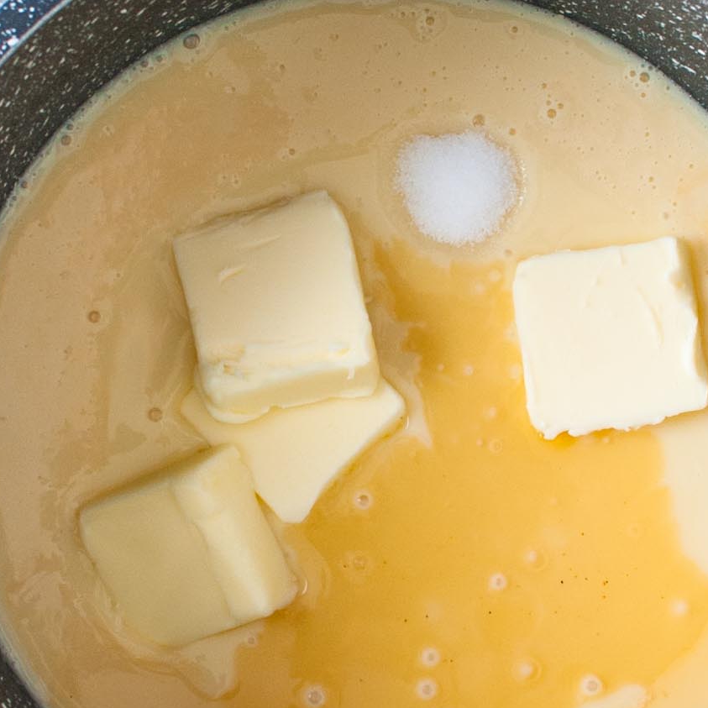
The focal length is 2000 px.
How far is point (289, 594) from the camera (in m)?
0.369
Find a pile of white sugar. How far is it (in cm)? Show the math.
Position in the image: (457, 185)
Endpoints: (398, 159), (510, 209)
Size in pixels = sqrt((510 - 398)**2 + (209 - 159)**2) = 123 px
Physical size ~ 2.3 cm
Distance from the camera = focal length * physical size / size in pixels = 2000 * 2.3 / 123 = 37.4 cm
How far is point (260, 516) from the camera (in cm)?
36.7
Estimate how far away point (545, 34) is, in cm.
37.2
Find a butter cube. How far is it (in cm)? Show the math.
Position in the image: (275, 310)
Endpoints: (263, 209), (288, 406)
Size in pixels = sqrt((288 - 263)**2 + (406 - 209)**2) = 199 px
Physical size ~ 3.6 cm
Distance from the camera = focal length * physical size / size in pixels = 2000 * 3.6 / 199 = 36.2 cm
